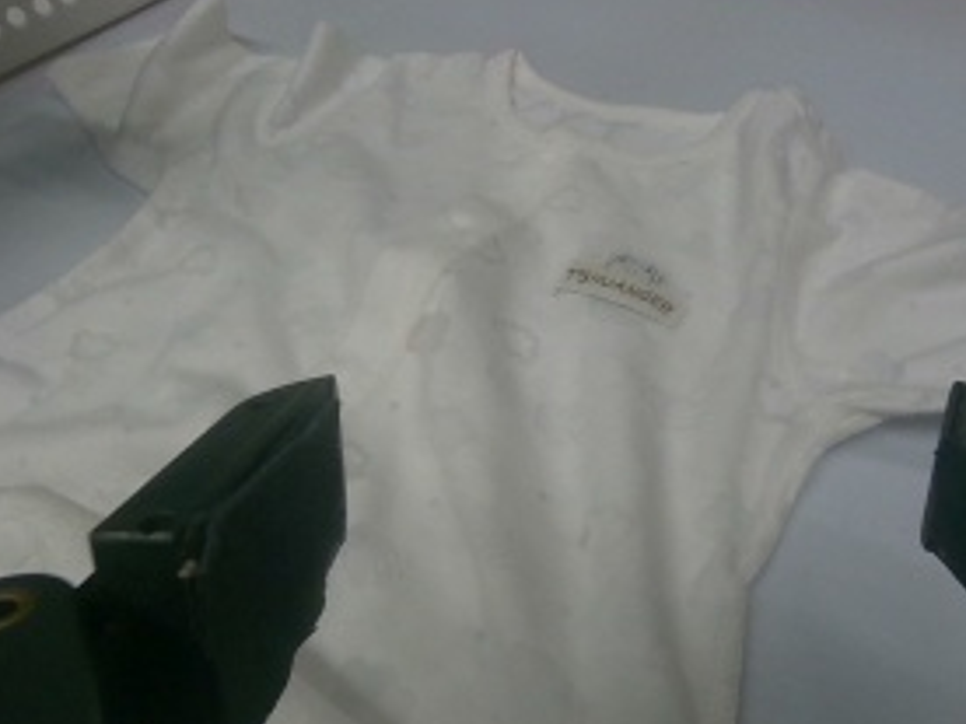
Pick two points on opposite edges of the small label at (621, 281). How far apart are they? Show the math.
True size ~ 3.7 cm
Edge pixels: (571, 267), (679, 299)
Apparent size = sqrt((679 - 571)**2 + (299 - 267)**2) = 113 px
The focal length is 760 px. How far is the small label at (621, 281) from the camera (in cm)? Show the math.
Distance = focal length * true size / apparent size = 760 * 3.7 / 113 = 24.9 cm
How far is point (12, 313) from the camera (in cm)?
26.0
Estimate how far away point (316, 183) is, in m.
0.30
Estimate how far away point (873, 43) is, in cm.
33.9
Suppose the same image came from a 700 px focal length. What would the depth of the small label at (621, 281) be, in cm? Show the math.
Distance = focal length * true size / apparent size = 700 * 3.7 / 113 = 22.9 cm
